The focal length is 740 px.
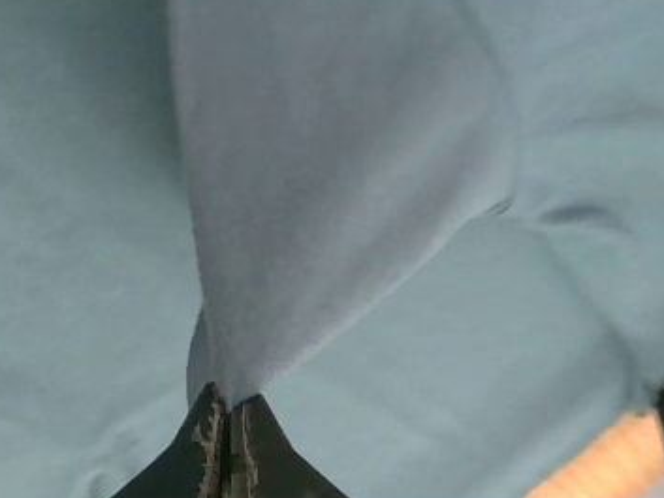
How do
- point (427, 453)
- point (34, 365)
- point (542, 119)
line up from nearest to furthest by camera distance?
point (34, 365) < point (542, 119) < point (427, 453)

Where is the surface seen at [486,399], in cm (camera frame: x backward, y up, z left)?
(-49.4, -10.0, -10.1)

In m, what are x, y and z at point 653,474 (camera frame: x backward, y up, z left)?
(-0.788, -0.236, -0.333)

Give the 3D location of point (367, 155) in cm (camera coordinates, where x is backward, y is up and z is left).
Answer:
(-29.2, 3.6, -1.3)

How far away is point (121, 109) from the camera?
240 mm

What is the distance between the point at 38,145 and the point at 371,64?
0.13 m

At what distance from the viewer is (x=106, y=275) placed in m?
0.27

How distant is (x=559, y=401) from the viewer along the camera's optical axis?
554 millimetres

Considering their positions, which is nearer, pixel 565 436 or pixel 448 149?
pixel 448 149

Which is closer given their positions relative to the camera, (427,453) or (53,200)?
(53,200)

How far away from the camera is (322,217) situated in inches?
10.69

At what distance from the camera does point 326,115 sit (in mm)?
279

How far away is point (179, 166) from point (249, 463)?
18.3 cm

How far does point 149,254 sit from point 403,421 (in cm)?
23.7

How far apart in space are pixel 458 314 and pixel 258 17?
0.721ft

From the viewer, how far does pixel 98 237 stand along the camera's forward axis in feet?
0.86

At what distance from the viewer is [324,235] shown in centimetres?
27.0

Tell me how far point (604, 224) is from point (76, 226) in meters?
0.30

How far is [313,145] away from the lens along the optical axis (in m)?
0.28

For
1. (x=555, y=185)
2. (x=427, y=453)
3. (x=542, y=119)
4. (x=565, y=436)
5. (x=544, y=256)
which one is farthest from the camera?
(x=565, y=436)

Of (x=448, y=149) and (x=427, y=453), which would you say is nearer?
(x=448, y=149)

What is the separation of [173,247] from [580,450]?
0.48 metres

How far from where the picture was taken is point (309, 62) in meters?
0.27
